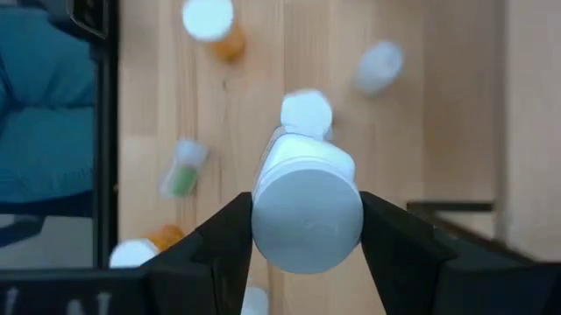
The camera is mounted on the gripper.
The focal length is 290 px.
Q: What's the z-distance of the round cap @ (207, 13) from the camera? (in centimeters) Just the number.
A: 24.1
Q: Sideways and up-down adjustment to point the claw at the round cap @ (207, 13)? (in centimeters) Just the number. Count right and down as positive.
A: -7.3, -8.6
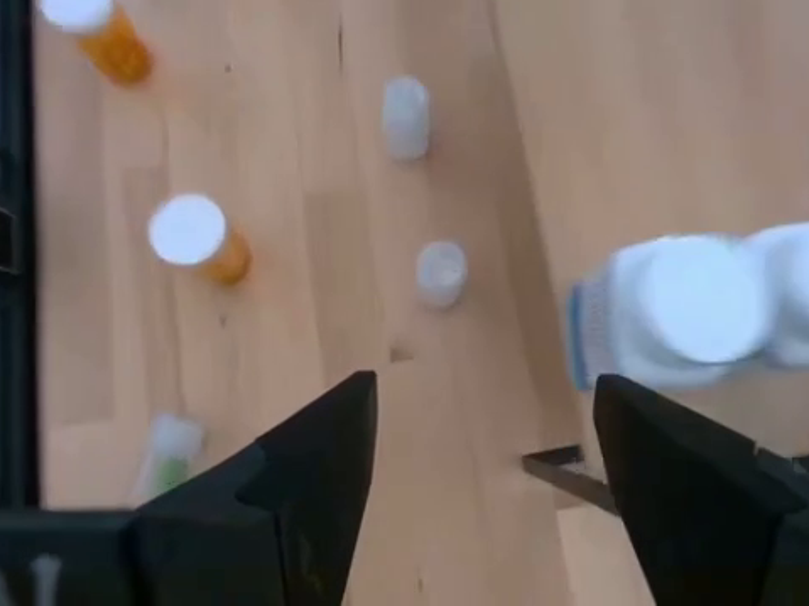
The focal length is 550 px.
Q: What's the z-distance of the cap @ (188, 225) from the camera? (in centimeters) Just the number.
A: 32.6
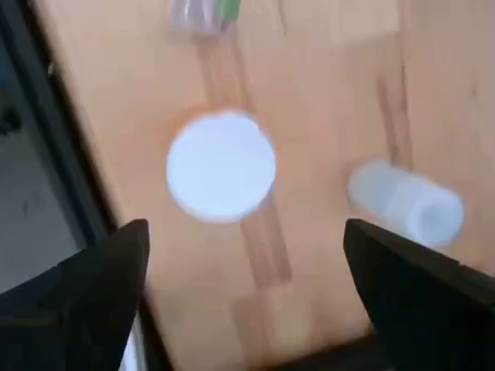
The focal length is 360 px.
Q: What's the z-distance of the white bottle @ (417, 207) from the camera? (in centimeters) Just the number.
A: 17.2
